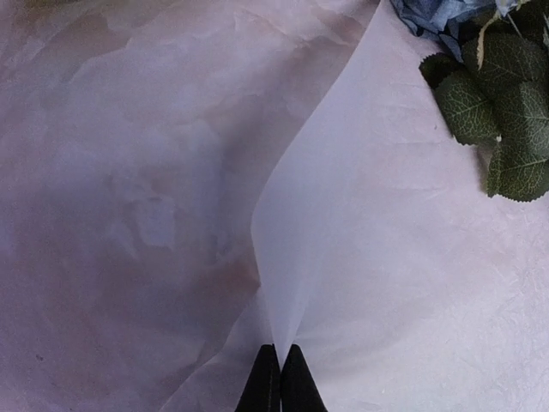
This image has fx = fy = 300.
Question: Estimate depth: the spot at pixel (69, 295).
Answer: Estimated at 8.3cm.

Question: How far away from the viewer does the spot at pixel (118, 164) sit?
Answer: It's 9.1cm away.

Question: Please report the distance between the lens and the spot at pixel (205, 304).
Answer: It's about 9.5cm away.

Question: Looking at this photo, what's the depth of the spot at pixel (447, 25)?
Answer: Close to 10.7cm.

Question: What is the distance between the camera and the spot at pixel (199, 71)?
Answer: I'd say 10.0cm.

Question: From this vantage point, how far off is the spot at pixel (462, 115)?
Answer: 11.5cm or so.

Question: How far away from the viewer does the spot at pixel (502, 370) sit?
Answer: Estimated at 12.9cm.

